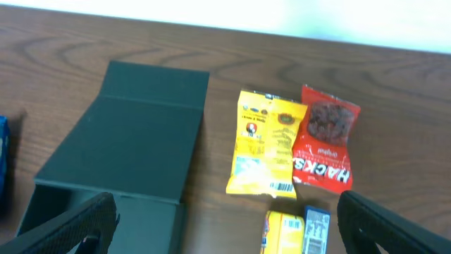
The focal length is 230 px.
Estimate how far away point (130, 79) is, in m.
0.439
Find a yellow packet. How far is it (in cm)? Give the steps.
Pixel: (271, 115)
Edges: (260, 194), (273, 96)
Size in pixels = √((273 − 260)² + (194 − 96)²) = 99 px
Real size ≈ 16.2 cm
Depth = focal length × real size ÷ size in pixels = 230 × 16.2 ÷ 99 = 37.6 cm
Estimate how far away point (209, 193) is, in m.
0.379
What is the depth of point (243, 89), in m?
0.436
